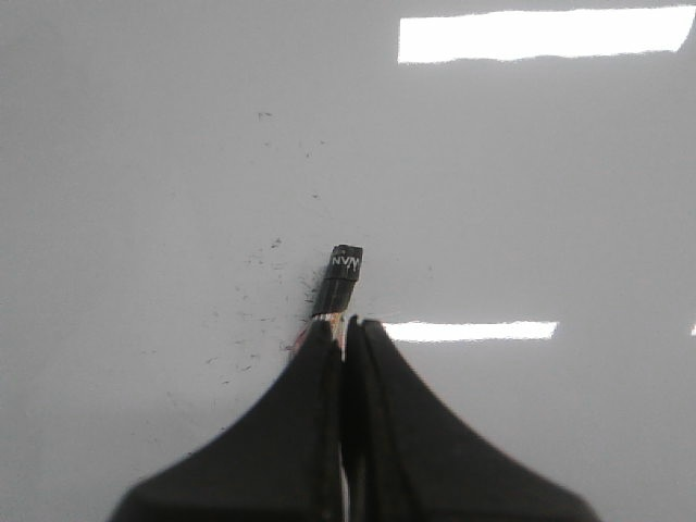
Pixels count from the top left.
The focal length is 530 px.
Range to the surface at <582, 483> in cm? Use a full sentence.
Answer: The camera sees the surface at <582, 483> at a depth of 31.9 cm.
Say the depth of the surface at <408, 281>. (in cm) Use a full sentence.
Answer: The surface at <408, 281> lies at roughly 34.6 cm from the camera.
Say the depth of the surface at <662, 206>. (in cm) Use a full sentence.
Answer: Seen from the camera, the surface at <662, 206> lies at a depth of 35.9 cm.
